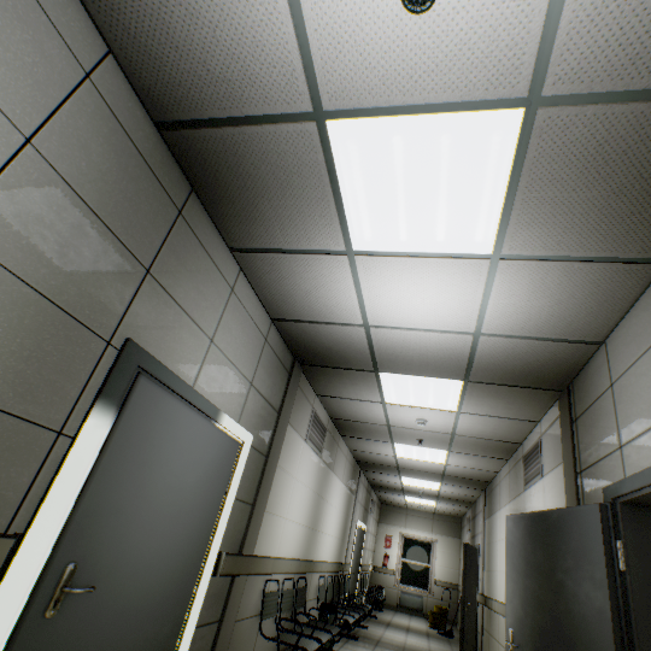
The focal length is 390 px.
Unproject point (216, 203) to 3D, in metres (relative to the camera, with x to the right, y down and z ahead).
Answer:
(-0.74, -0.83, 2.73)

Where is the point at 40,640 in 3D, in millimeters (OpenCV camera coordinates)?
(-1318, 1467, 1782)

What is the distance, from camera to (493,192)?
216 cm

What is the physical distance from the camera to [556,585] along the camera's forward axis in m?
2.86

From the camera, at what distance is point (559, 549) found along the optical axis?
2924 mm

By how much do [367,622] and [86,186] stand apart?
431 inches

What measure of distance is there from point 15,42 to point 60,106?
0.77ft

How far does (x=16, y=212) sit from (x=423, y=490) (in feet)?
35.3

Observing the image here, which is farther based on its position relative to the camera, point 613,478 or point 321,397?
point 321,397

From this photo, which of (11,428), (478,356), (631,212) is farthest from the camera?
(478,356)

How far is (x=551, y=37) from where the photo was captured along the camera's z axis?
5.06 ft

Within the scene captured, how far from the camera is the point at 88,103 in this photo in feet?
6.31

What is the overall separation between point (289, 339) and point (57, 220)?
2651 millimetres

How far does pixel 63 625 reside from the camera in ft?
6.20

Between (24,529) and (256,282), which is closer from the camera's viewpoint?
(24,529)

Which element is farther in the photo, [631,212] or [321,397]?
[321,397]

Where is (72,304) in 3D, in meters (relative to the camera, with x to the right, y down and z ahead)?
(-1.19, -0.09, 1.89)

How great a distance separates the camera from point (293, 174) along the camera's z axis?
2373 millimetres

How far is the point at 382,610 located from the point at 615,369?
12434 millimetres

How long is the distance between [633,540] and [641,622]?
1.52ft

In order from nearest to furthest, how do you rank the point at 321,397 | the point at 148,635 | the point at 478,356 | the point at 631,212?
the point at 631,212 → the point at 148,635 → the point at 478,356 → the point at 321,397

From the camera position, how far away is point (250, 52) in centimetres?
185

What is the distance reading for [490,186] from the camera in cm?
213
